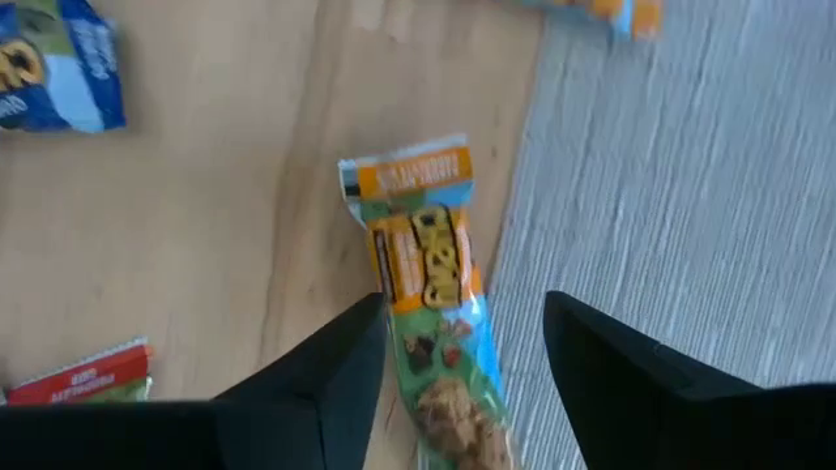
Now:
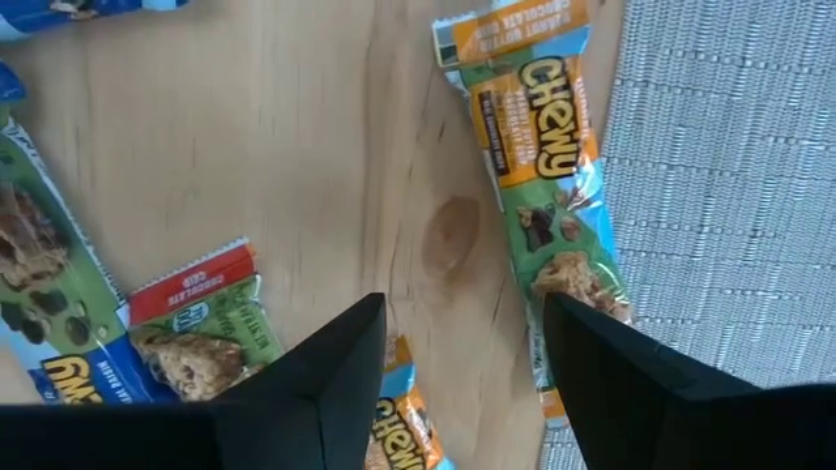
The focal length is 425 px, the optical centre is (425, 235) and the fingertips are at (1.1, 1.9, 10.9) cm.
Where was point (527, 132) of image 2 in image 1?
[414, 267]
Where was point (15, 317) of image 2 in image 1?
out of view
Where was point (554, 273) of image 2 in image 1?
[434, 397]
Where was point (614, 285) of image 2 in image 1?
[492, 410]
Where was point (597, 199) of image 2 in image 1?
[479, 329]
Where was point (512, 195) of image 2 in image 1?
[399, 321]
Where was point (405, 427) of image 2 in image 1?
out of view
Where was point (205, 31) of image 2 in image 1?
[130, 150]
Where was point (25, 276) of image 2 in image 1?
out of view
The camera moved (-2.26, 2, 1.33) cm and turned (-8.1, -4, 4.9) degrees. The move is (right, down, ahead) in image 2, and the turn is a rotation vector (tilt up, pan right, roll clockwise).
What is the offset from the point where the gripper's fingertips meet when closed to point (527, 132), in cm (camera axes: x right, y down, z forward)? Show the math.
In image 1: (414, 267)
Lens distortion: small
Without the rotation = (414, 267) rotated by (8.1, 4, -4.9) degrees = (444, 206)
Parallax in x = 444 - 527 = -83 px
Pixels from centre = 444 - 425 = 19 px
Depth = (focal length * move right - pixels from centre * move ahead) / parallax = (425 * (-2.26) - 19 * 1.33) / (-83) = (-960.5 - 25.27) / (-83) = -985.77 / (-83) = 11.9 cm
Right of the camera = (x - centre x) * depth / focal length = (527 - 425) * 11.9 / 425 = 2.9 cm
Down from the camera = (y - centre y) * depth / focal length = (132 - 235) * 11.9 / 425 = -2.9 cm
Offset = (right, down, depth) - fingertips = (2.9, -2.9, 11.9) - (1.1, 1.9, 10.9) = (1.8, -4.8, 1.0) cm
Would the fingertips close on that exact spot? no
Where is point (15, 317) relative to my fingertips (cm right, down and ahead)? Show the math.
In image 1: out of view, so can't triangulate
Estimated depth: about 11.7 cm
Right of the camera = (x - centre x) * depth / focal length = (15 - 425) * 11.7 / 425 = -11.3 cm
Down from the camera = (y - centre y) * depth / focal length = (317 - 235) * 11.7 / 425 = 2.3 cm
Offset = (right, down, depth) - fingertips = (-11.3, 2.3, 11.7) - (1.1, 1.9, 10.9) = (-12.4, 0.4, 0.8) cm
Would the fingertips close on that exact spot? no
